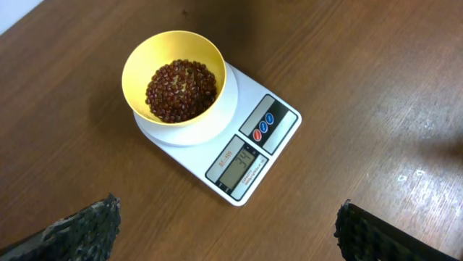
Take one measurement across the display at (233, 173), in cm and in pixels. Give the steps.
Real size: about 5.2 cm
Opposite edges: (225, 185), (249, 152)
Size in pixels = sqrt((249 - 225)^2 + (185 - 152)^2) = 41 px
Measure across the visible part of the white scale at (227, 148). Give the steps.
Real size: about 15.2 cm
Opposite edges: (184, 166), (250, 78)
Size in pixels = sqrt((250 - 184)^2 + (166 - 78)^2) = 110 px
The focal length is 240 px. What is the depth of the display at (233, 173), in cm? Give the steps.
Distance = focal length * real size / size in pixels = 240 * 5.2 / 41 = 30.4 cm
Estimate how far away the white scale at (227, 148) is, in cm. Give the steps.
Distance = focal length * real size / size in pixels = 240 * 15.2 / 110 = 33.2 cm
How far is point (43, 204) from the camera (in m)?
0.312
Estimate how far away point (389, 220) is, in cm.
30.0
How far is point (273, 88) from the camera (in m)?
0.355
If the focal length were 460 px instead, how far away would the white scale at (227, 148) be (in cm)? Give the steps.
Distance = focal length * real size / size in pixels = 460 * 15.2 / 110 = 63.6 cm
